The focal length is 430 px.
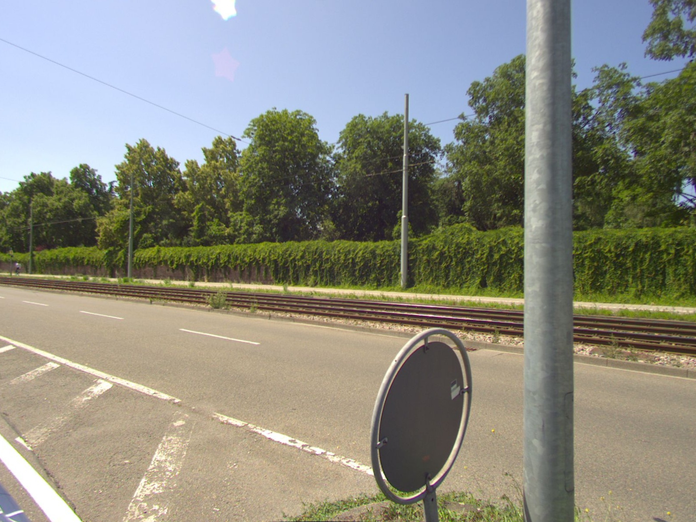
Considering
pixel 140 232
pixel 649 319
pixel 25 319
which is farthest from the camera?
pixel 140 232

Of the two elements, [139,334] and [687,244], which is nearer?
[139,334]

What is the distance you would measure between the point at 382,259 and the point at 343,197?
1064 cm

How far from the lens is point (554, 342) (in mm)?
8949

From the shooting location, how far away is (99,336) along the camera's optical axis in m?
8.80

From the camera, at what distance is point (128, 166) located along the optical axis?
48619 mm

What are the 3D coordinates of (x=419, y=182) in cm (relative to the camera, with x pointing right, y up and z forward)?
(591, 637, 3638)

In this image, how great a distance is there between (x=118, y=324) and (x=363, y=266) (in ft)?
52.4

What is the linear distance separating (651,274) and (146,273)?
39.7 m

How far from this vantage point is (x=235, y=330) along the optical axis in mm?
10200

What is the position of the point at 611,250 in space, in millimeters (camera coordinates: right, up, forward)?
(10577, 401, 18129)

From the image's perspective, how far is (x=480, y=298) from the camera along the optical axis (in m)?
20.2

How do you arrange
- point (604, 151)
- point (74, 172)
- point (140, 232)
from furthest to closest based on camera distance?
point (74, 172)
point (140, 232)
point (604, 151)

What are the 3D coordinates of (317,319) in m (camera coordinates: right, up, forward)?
(-0.92, -1.70, 13.08)

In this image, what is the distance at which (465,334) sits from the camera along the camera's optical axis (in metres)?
8.94

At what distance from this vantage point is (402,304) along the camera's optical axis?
1792cm

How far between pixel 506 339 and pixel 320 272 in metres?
19.2

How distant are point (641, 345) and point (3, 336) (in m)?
12.8

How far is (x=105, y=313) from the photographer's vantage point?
13.7 meters

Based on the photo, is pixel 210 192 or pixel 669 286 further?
pixel 210 192

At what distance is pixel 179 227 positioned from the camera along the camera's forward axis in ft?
152

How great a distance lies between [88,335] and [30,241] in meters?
76.3

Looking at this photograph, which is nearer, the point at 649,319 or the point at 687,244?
the point at 649,319
